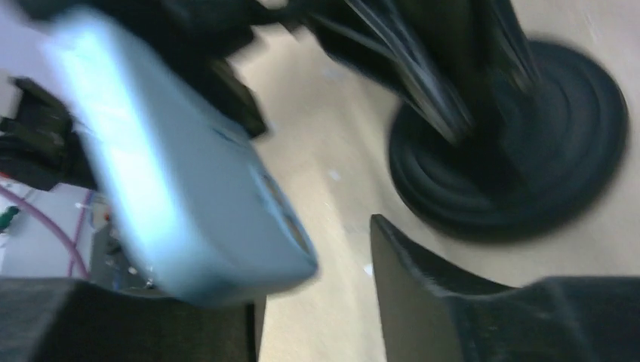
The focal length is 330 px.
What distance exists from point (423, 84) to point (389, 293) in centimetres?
6.7

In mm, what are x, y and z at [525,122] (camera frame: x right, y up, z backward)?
(93, 30, -152)

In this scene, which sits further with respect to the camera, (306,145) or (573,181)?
(306,145)

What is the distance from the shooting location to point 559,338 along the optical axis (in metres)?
0.034

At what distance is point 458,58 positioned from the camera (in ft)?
0.349

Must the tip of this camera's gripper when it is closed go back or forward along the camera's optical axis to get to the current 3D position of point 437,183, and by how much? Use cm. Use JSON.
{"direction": "forward", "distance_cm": 2.4}

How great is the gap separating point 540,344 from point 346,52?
12.9 cm

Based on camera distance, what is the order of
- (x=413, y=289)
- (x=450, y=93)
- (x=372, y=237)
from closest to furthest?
(x=413, y=289) → (x=450, y=93) → (x=372, y=237)

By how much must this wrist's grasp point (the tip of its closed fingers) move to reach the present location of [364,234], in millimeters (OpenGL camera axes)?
(25, -15, -56)

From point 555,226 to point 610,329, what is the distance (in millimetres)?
139

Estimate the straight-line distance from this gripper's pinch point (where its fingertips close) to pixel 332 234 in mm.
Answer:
72

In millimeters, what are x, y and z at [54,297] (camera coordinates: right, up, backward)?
(-28, -12, -34)

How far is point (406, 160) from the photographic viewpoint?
0.186 m

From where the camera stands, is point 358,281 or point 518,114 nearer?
point 518,114

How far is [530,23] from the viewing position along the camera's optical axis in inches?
7.07

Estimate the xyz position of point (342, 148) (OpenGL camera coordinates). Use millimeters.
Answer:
(11, 27, -234)

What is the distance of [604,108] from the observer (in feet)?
0.464

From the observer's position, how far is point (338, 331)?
19.9cm

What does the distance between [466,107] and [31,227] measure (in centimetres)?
75.3

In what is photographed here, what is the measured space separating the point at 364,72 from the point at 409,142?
0.205 feet

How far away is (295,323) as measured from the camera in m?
0.218

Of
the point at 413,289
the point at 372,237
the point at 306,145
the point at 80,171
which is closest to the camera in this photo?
the point at 413,289

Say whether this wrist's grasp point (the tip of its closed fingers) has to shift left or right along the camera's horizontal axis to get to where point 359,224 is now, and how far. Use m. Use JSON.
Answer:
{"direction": "right", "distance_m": 0.023}

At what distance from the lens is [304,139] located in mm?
258

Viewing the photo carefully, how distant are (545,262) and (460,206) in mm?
44

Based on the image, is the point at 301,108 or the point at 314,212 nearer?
the point at 314,212

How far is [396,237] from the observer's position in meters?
0.111
